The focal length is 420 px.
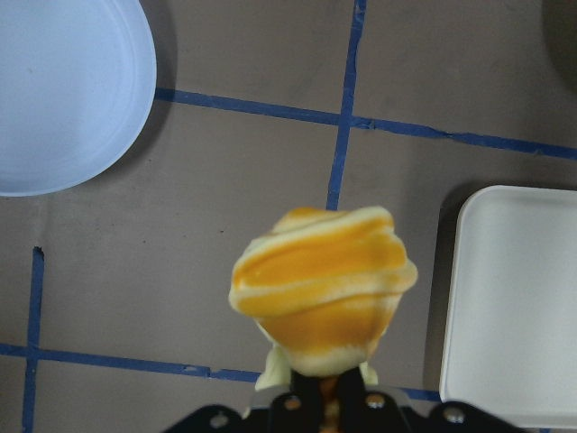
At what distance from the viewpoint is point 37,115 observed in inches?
13.61

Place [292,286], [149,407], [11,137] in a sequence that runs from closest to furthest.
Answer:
[292,286]
[11,137]
[149,407]

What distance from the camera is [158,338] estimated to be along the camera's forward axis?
1.226 feet

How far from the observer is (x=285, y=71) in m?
0.35

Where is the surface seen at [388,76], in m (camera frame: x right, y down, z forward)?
(0.084, -0.120, 0.359)

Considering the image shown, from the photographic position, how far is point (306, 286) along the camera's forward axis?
0.14 meters

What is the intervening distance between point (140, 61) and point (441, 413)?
337mm

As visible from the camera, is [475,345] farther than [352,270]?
Yes

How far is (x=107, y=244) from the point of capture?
363mm

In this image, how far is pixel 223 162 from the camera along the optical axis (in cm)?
36.0

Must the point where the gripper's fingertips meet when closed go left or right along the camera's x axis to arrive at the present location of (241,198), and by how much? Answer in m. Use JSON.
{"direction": "left", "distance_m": 0.054}

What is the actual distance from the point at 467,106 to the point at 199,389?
0.35 metres

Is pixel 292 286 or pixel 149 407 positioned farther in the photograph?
pixel 149 407

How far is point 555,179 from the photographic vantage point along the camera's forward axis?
375mm

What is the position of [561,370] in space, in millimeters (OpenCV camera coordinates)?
(255, 145, 392)

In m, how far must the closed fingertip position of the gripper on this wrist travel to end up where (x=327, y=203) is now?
0.22

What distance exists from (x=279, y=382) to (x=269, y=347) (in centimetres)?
24.2

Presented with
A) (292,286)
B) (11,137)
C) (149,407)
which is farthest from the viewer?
(149,407)

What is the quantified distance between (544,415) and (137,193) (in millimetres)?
429

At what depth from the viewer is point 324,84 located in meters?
0.36

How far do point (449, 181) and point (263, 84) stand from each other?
0.600 feet

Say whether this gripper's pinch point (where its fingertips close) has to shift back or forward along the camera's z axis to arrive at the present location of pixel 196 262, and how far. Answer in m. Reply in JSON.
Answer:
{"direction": "forward", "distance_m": 0.208}

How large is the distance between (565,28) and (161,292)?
422 millimetres

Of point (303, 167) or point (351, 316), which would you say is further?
point (303, 167)

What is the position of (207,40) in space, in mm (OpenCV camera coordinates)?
(-69, -147, 349)

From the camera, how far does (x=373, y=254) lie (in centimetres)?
14.6

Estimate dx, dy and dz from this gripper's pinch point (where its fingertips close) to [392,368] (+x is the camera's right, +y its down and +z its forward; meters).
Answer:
(0.083, 0.083, 0.227)
